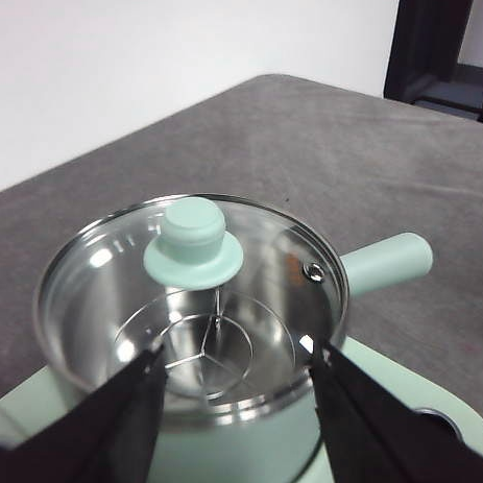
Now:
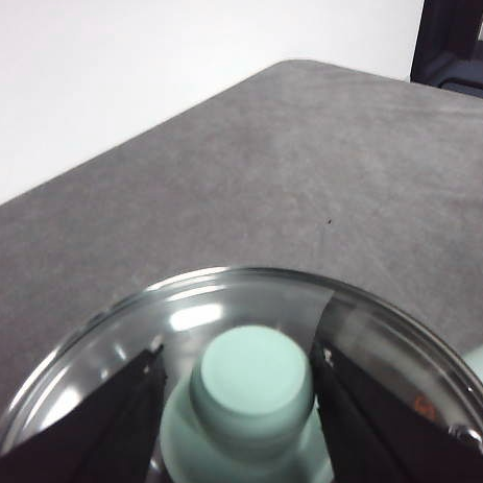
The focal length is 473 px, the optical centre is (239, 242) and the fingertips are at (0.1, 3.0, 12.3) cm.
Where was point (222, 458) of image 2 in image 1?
[180, 264]
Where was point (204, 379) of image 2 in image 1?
[167, 216]
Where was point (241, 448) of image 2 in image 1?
[186, 247]
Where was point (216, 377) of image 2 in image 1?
[173, 215]
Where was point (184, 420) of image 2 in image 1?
[158, 250]
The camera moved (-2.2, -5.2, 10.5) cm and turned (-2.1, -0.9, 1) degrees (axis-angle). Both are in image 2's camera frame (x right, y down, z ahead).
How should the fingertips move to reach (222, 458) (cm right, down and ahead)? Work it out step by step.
Same point in image 1: (180, 264)
Lens distortion: small
With the camera's turn undone = (180, 264) rotated by (2.1, 0.9, -1) degrees = (188, 248)
Shift in y = 248 - 458 = -210 px
Pixels from centre = 248 - 242 = 6 px
Depth = (focal length * move down - pixels from centre * move ahead) / shift = (473 * (-5.2) - 6 * 10.5) / (-210) = (-2459.6 - 63) / (-210) = -2522.6 / (-210) = 12.0 cm
Right of the camera = (x - centre x) * depth / focal length = (222 - 239) * 12.0 / 473 = -0.4 cm
Down from the camera = (y - centre y) * depth / focal length = (458 - 242) * 12.0 / 473 = 5.5 cm
From the fingertips = (right, down, depth) - fingertips = (-0.4, 5.5, 12.0) - (0.1, 3.0, 12.3) = (-0.5, 2.5, -0.3) cm
If I closed now, would that point be between the fingertips? no
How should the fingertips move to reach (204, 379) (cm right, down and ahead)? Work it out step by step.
Same point in image 1: (167, 216)
Lens distortion: small
With the camera's turn undone = (167, 216) rotated by (2.1, 0.9, -1) degrees = (174, 200)
Shift in y = 200 - 379 = -179 px
Pixels from centre = 200 - 242 = -42 px
Depth = (focal length * move down - pixels from centre * move ahead) / shift = (473 * (-5.2) - (-42) * 10.5) / (-179) = (-2459.6 - (-441)) / (-179) = -2018.6 / (-179) = 11.3 cm
Right of the camera = (x - centre x) * depth / focal length = (204 - 239) * 11.3 / 473 = -0.8 cm
Down from the camera = (y - centre y) * depth / focal length = (379 - 242) * 11.3 / 473 = 3.3 cm
From the fingertips = (right, down, depth) - fingertips = (-0.8, 3.3, 11.3) - (0.1, 3.0, 12.3) = (-0.9, 0.3, -1.0) cm
If I closed now, would that point be between the fingertips? yes
